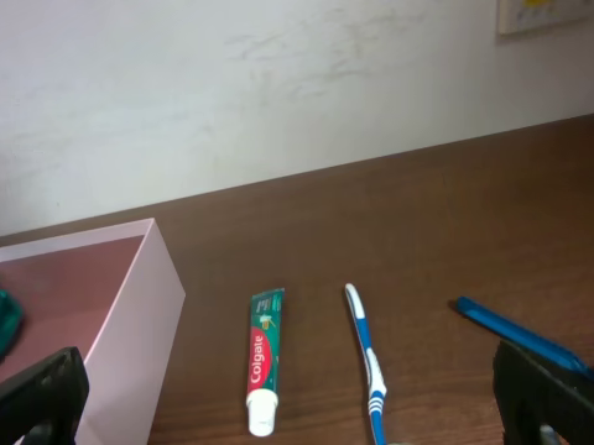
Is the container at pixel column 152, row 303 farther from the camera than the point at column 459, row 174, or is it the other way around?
The point at column 459, row 174
